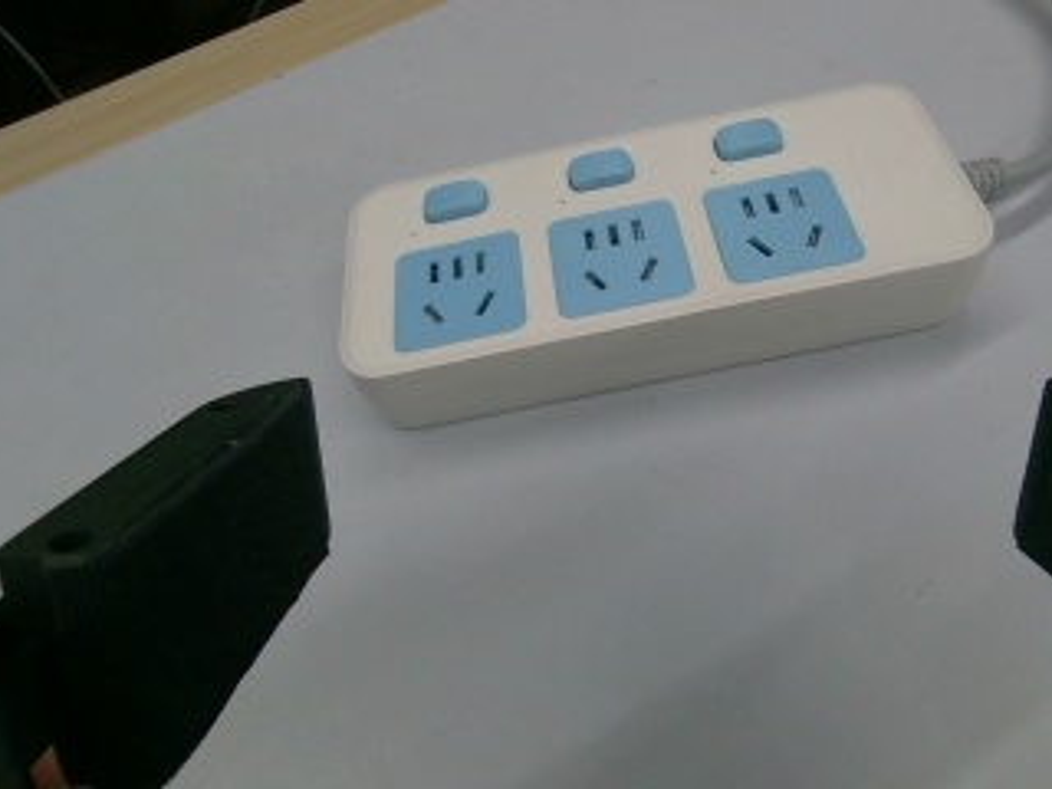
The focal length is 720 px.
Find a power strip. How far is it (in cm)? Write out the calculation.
Location: (701, 244)
Opposite edges: (344, 316), (973, 191)
Apparent span = √((973 − 344)² + (316 − 191)²) = 641 px
Physical span ≈ 16.4 cm
Distance = focal length × physical span / apparent span = 720 × 16.4 / 641 = 18.4 cm
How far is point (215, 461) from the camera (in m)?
0.071
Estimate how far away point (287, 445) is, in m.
0.082
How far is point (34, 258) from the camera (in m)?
0.263
